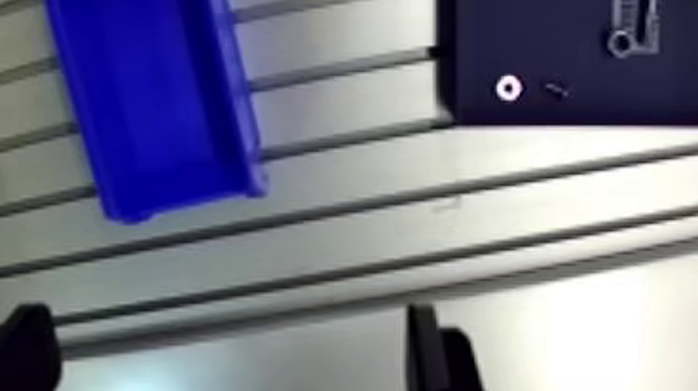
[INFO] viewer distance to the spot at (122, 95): 0.498 metres
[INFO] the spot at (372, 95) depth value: 0.503 metres
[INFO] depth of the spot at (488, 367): 0.561 metres
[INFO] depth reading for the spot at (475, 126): 0.479 metres
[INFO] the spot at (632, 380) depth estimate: 0.564 metres
